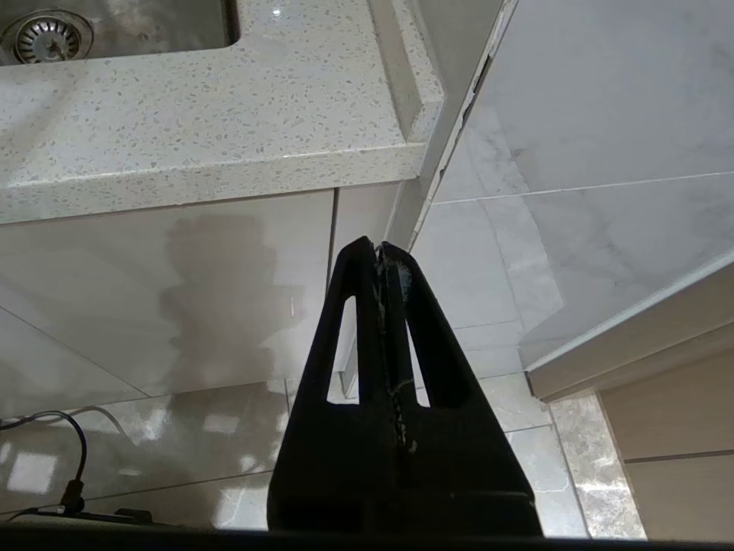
is the spot at pixel column 517, row 213 nearer to camera compared to the counter seen at column 143, row 130
(yes/no)
No.

How far would I have to move to get from the spot at pixel column 595, row 197 to the spot at pixel column 439, row 160 in a straight line, in cm?
Around 14.6 centimetres.

Would you say the spot at pixel column 707, row 275 lies more than 25 centimetres from where the camera is? (yes/no)
Yes.

Is the spot at pixel column 620, row 288 located more distant from the camera compared to the spot at pixel column 595, row 197? (yes/no)
Yes.

Taking 10 centimetres as the threshold, is the spot at pixel column 439, row 160 beyond it from the camera? (yes/no)
Yes.

What's the range from the camera to the spot at pixel column 164, row 220, in cm?
Around 34.9 centimetres.

What's the depth of the spot at pixel column 40, row 146 in this frame, in cm?
Around 27.3 centimetres.

Please determine how far apart the spot at pixel column 707, row 275 and the counter seen at column 143, row 130 are. Answer in cm.
Around 57.2 centimetres.

